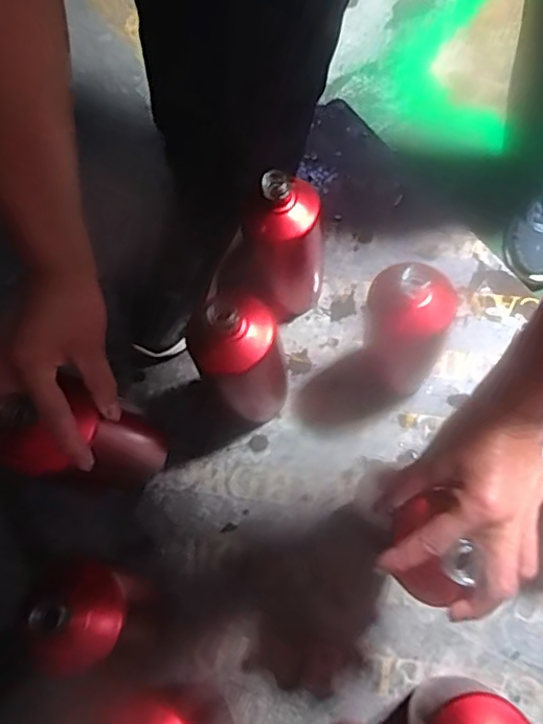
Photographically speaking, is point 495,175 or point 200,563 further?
point 495,175

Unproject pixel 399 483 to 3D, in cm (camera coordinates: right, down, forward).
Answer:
(9.0, 8.4, 41.5)

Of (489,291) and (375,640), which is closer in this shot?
(375,640)

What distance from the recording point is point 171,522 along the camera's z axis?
65.5 centimetres

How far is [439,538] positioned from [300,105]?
0.38 m

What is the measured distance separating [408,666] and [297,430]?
0.26 m

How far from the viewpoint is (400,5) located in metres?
1.04

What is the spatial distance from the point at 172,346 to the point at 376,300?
275 mm

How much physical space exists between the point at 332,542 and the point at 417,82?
74.8 cm

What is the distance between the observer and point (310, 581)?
617mm

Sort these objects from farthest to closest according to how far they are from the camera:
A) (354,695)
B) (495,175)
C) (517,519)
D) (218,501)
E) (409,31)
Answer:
1. (409,31)
2. (495,175)
3. (218,501)
4. (354,695)
5. (517,519)

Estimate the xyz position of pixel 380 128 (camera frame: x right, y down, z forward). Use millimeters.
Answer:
(178, -376, 939)

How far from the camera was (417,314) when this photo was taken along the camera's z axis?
0.52m

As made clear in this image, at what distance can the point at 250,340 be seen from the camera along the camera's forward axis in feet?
1.73

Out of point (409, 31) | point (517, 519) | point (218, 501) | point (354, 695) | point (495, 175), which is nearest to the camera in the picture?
point (517, 519)

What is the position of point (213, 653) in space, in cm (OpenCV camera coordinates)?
(-5.1, 27.8, 60.1)

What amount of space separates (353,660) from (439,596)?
219 mm

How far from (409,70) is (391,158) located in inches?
7.13

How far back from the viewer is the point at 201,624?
62.0 cm

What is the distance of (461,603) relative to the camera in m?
0.40

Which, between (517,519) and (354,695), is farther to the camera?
(354,695)

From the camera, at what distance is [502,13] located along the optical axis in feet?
3.23

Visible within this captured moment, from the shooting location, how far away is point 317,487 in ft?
2.12
